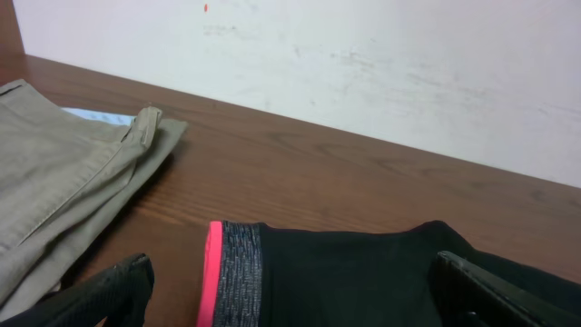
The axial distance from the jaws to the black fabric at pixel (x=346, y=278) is 5 in.
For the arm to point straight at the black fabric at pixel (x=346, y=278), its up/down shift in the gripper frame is 6 in down.
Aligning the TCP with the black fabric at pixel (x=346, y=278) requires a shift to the right.
